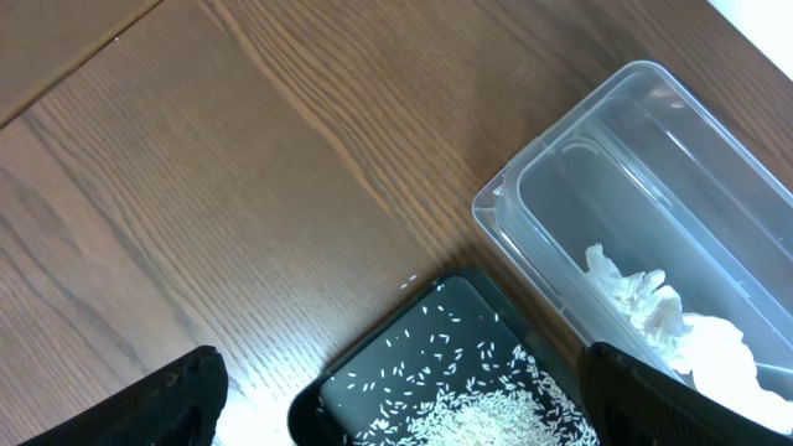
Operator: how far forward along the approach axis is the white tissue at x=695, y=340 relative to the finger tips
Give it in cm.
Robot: 15.9 cm along the approach axis.
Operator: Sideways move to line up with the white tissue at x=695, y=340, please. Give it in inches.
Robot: My estimate is 8.7 in to the right.
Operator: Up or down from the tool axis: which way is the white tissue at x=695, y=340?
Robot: The gripper should go down.
